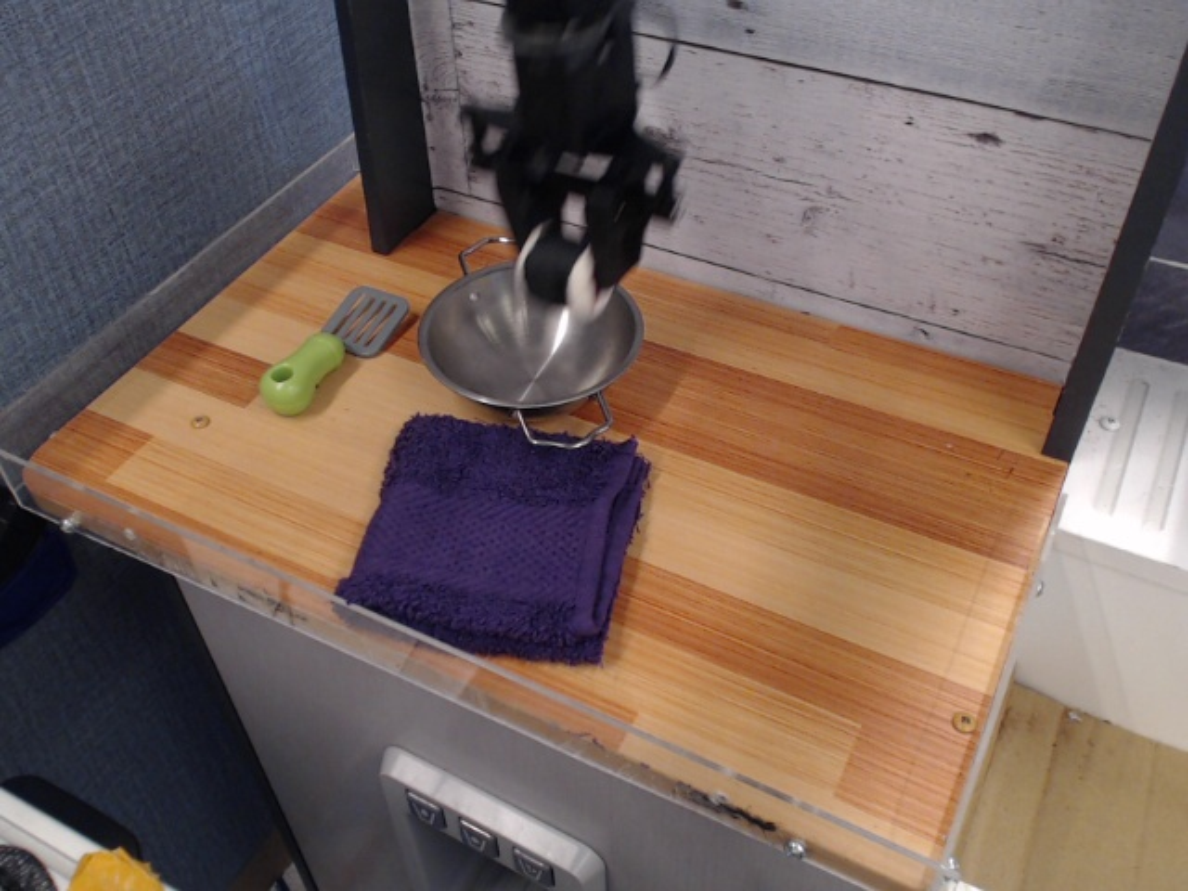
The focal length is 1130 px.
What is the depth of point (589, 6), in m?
0.410
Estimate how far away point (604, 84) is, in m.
0.434
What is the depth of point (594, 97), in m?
0.432
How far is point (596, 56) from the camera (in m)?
0.423
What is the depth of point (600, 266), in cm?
46.4
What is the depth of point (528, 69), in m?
0.423
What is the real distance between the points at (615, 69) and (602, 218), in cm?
5.7
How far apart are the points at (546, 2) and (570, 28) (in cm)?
1.2
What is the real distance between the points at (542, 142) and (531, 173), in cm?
2.5
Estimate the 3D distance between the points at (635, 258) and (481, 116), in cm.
8.7
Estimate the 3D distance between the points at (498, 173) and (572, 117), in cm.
5.0
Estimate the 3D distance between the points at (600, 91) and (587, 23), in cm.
2.9
